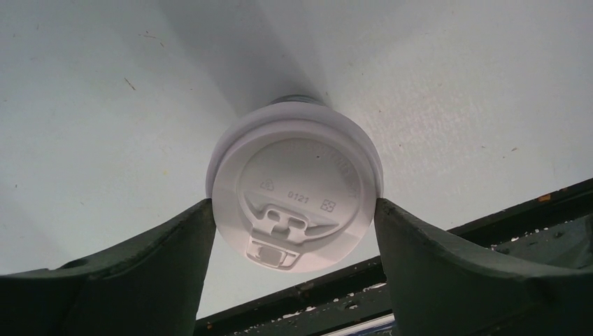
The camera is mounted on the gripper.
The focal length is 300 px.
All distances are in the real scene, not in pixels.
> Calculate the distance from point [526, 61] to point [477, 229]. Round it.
About 15 centimetres.
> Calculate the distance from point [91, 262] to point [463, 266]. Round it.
About 9 centimetres.
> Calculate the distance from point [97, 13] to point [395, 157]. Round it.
About 24 centimetres.
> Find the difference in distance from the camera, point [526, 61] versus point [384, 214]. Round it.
About 8 centimetres.
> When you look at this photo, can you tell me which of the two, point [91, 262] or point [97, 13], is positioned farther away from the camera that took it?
Point [97, 13].
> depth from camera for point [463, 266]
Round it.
About 7 centimetres.
